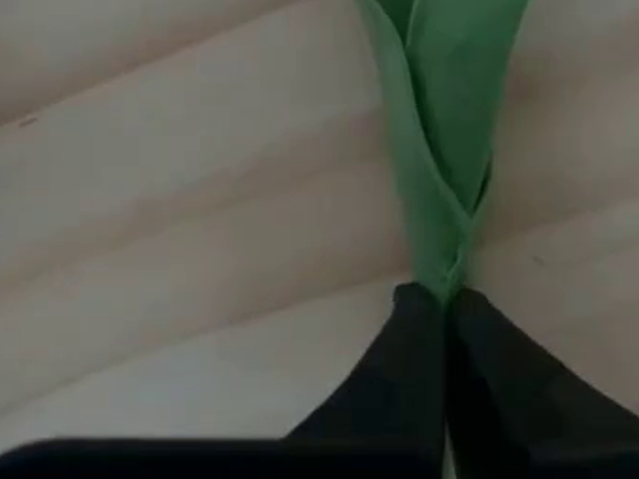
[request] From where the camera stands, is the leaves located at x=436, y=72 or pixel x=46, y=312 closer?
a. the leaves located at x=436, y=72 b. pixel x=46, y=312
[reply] a. the leaves located at x=436, y=72
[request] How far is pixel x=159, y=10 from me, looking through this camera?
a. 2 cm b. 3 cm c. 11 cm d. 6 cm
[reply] c. 11 cm
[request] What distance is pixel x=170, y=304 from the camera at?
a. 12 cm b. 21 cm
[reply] a. 12 cm
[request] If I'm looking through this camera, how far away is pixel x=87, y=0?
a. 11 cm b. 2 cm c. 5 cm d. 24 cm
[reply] a. 11 cm
